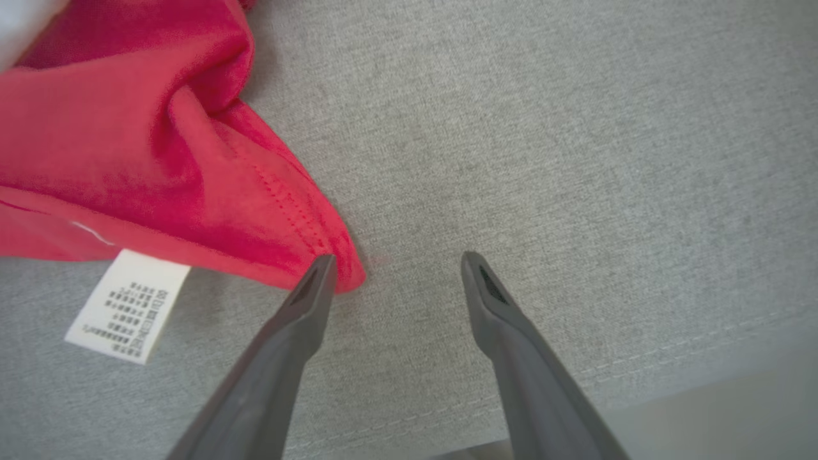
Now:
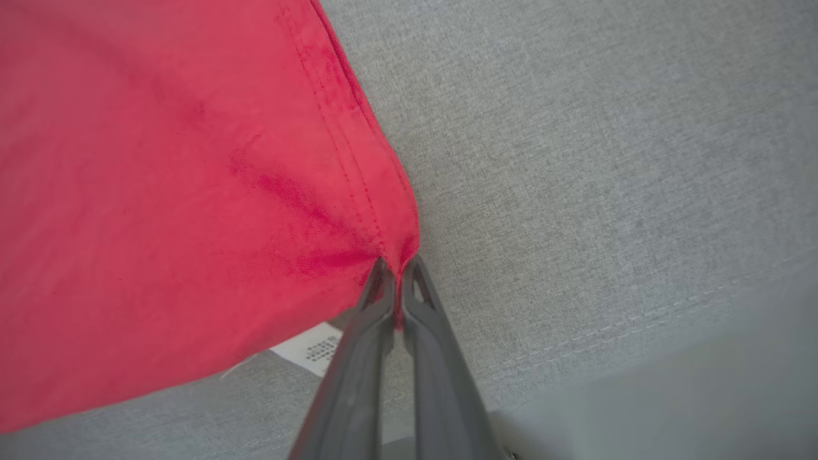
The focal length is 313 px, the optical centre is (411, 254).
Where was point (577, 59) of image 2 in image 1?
[678, 47]
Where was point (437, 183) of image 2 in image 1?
[525, 162]
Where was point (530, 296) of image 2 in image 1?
[620, 297]
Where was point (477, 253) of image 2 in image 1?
[565, 243]
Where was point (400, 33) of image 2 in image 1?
out of view
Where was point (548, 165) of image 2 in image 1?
[648, 153]
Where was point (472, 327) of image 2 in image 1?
[553, 327]
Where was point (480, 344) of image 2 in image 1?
[561, 347]
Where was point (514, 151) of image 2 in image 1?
[611, 134]
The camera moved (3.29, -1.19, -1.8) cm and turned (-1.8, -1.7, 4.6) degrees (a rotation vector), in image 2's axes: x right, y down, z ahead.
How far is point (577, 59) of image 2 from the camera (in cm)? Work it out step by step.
In image 1: (678, 47)
Lens distortion: too large to triangulate
Depth: about 13.3 cm
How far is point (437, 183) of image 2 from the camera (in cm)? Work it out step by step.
In image 1: (525, 162)
Lens distortion: small
Corrected for the turn = (525, 162) rotated by (1.8, 1.7, -4.6) degrees = (529, 141)
Disparity in x = 529 - 437 = 92 px
Pixels from centre = 529 - 411 = 118 px
Depth = (focal length * move right - pixels from centre * move ahead) / disparity = (313 * 3.29 - 118 * (-1.8)) / 92 = (1029.77 - (-212.4)) / 92 = 1242.17 / 92 = 13.5 cm
